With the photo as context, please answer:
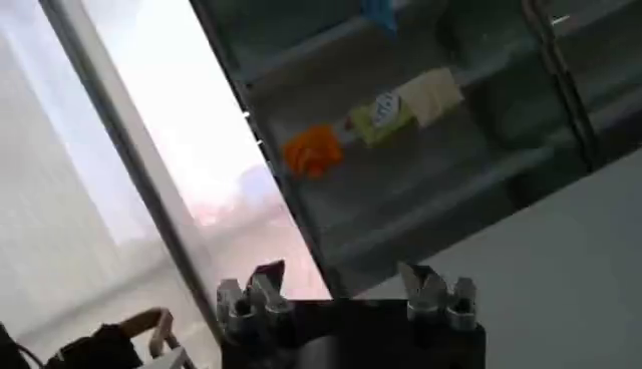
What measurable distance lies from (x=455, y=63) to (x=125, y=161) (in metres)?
1.68

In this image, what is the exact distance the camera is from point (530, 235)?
525 mm

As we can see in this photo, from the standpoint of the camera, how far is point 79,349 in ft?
4.75

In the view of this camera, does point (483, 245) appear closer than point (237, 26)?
Yes

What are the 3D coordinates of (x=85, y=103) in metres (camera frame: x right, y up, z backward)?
(-1.206, 0.434, -1.675)

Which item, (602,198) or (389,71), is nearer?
(602,198)

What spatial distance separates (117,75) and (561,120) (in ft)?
6.43

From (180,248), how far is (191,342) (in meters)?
0.52

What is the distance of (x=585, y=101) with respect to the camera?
1.58 meters

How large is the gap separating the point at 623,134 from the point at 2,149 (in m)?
2.79

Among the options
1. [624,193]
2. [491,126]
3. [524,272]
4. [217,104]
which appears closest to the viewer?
[524,272]

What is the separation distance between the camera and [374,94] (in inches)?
60.44

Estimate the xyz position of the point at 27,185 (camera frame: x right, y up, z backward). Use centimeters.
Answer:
(-151.1, 1.9, -168.5)

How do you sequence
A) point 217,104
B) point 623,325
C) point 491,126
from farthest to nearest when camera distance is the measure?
1. point 217,104
2. point 491,126
3. point 623,325

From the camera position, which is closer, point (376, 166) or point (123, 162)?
point (376, 166)

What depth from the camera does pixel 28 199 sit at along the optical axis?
1690 millimetres

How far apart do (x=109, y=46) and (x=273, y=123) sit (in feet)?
3.14

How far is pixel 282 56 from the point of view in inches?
44.75

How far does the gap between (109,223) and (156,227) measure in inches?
9.96

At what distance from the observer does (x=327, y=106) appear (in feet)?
5.00

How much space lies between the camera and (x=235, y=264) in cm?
175.1

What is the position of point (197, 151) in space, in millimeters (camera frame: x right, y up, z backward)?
(-645, 190, -1705)

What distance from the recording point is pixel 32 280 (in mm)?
1714
